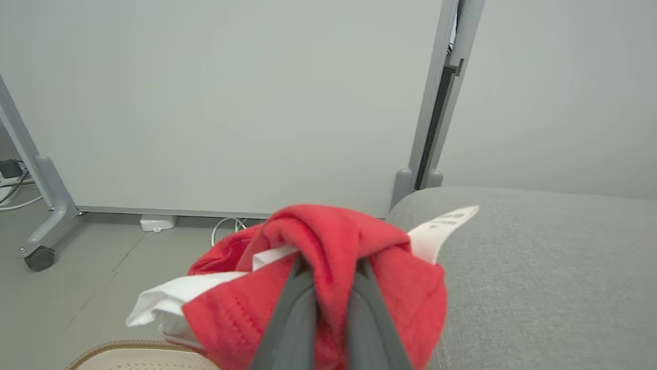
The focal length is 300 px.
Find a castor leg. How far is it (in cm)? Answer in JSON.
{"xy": [39, 255], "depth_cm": 71.5}
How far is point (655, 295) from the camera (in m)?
0.276
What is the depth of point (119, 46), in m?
0.582
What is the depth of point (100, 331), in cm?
60.8
